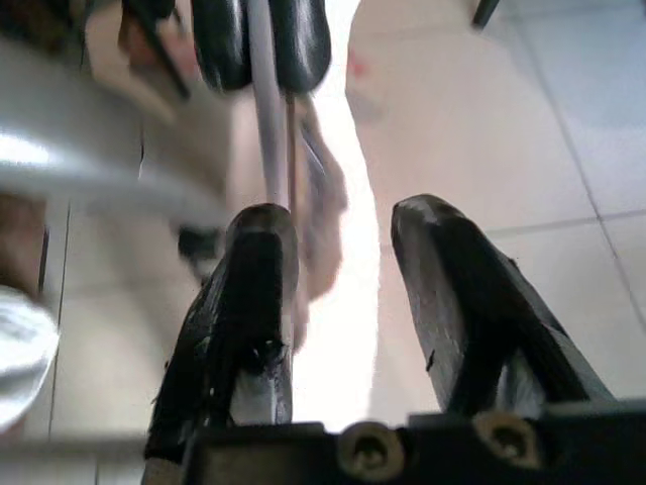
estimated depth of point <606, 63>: 96.7 centimeters
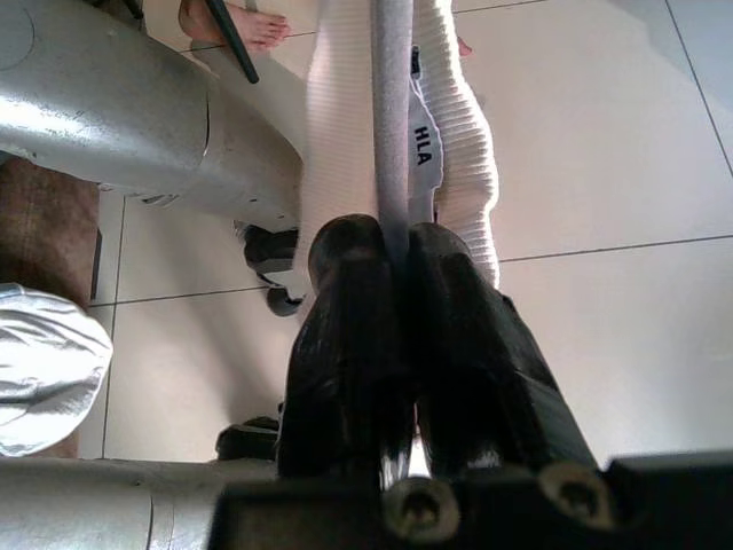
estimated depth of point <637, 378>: 70.6 centimeters
